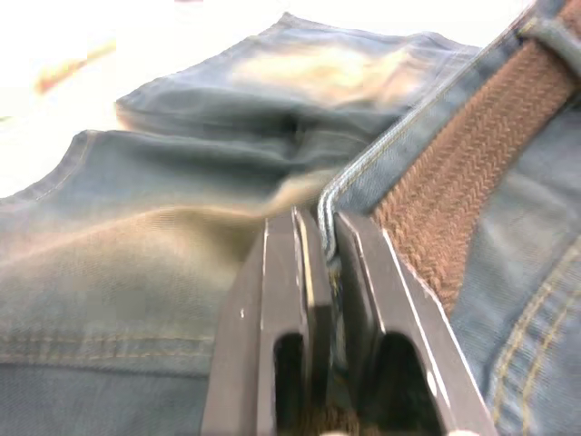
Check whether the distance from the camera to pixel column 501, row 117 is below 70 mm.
no
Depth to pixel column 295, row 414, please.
Around 62 mm.
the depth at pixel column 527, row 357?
That's 89 mm.
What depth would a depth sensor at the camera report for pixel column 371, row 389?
Approximately 61 mm.
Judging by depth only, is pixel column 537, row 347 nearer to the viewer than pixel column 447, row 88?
yes
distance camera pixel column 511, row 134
Roughly 122 mm.
